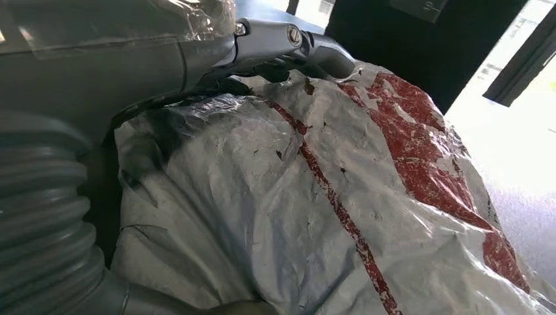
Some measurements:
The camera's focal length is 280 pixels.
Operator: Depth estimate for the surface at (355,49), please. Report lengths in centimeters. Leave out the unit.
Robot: 27.1
